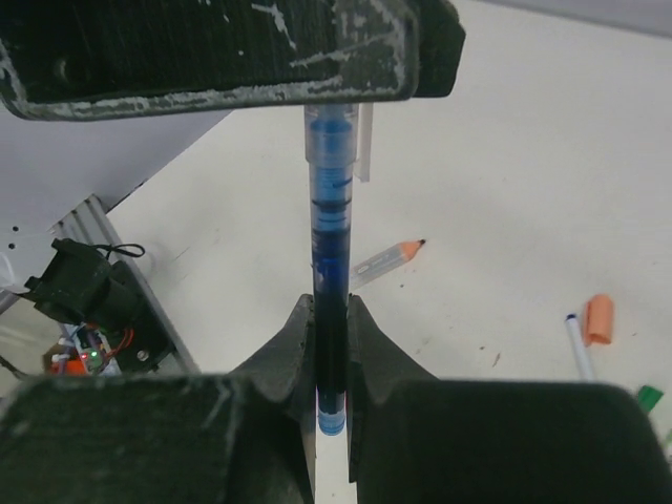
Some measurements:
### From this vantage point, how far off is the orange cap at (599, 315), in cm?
35.2 centimeters

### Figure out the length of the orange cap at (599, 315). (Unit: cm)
4.2 centimeters

